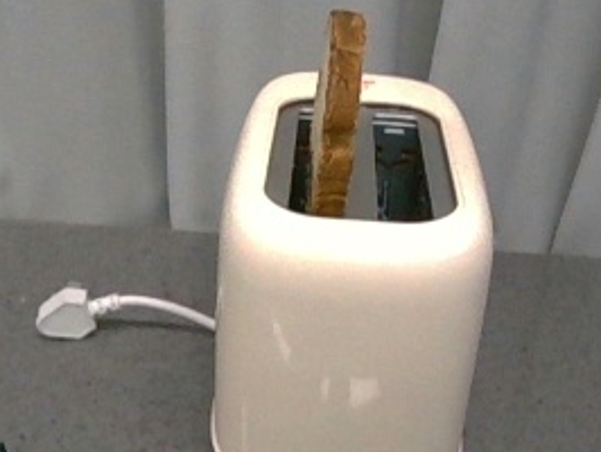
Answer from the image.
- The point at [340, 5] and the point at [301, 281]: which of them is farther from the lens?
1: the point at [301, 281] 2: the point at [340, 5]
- 2
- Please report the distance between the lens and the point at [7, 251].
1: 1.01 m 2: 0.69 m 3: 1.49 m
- 2
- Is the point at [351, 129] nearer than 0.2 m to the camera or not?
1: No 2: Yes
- 1
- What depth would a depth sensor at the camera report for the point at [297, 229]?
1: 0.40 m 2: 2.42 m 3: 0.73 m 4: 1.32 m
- 1
